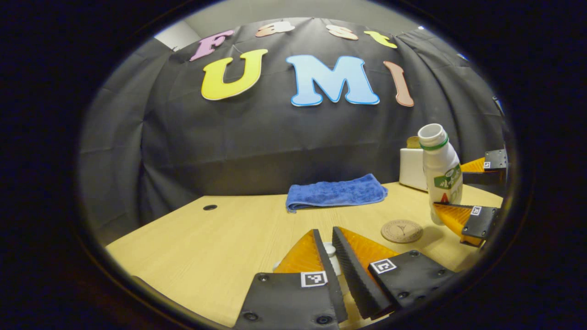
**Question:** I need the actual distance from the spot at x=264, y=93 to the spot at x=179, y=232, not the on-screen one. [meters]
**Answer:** 0.653 meters

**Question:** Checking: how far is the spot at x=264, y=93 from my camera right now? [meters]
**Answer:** 0.540 meters

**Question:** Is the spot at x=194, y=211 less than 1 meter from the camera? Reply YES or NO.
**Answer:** YES

